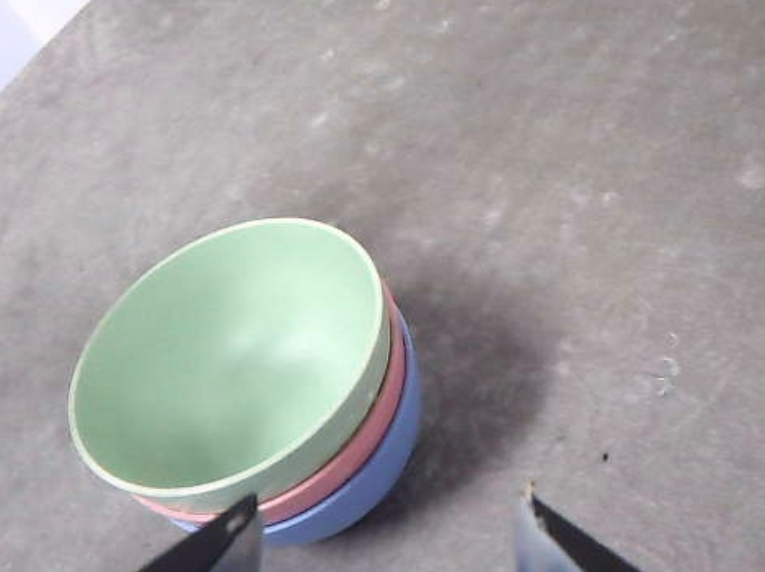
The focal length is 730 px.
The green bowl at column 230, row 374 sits 11.4 inches from the gripper's fingertips.
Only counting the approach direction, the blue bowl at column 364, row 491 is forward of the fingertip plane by 6.7 inches.
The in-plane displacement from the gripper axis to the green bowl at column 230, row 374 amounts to 3.4 inches left and 3.0 inches down.
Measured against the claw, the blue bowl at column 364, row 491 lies left.
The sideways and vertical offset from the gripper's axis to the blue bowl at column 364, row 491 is 0.4 inches left and 3.8 inches down.
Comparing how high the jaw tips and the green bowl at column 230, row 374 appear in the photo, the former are lower.
